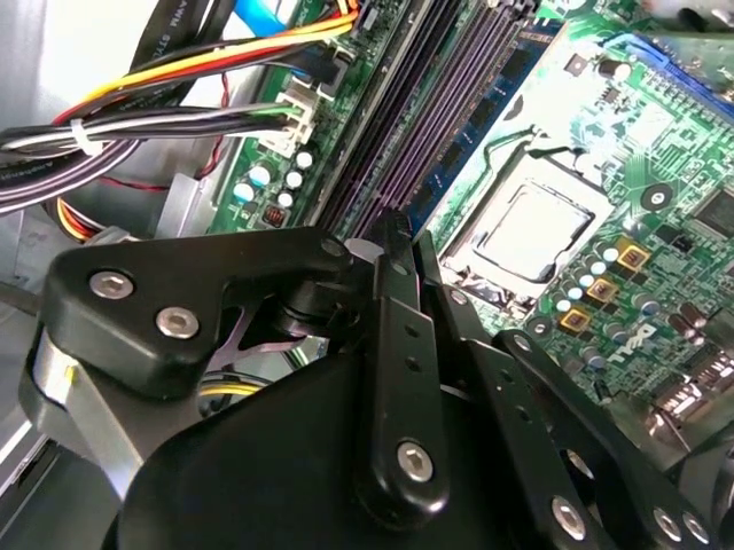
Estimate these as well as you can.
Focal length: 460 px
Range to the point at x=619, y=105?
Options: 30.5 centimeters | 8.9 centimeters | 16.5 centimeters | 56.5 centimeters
16.5 centimeters
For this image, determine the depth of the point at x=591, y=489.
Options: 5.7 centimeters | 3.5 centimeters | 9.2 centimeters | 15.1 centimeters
9.2 centimeters
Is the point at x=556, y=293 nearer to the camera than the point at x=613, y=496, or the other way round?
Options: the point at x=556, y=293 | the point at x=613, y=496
the point at x=613, y=496
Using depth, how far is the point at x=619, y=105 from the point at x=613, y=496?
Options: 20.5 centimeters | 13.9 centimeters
13.9 centimeters
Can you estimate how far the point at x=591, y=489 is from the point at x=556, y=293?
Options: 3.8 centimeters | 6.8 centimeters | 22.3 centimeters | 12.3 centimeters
12.3 centimeters
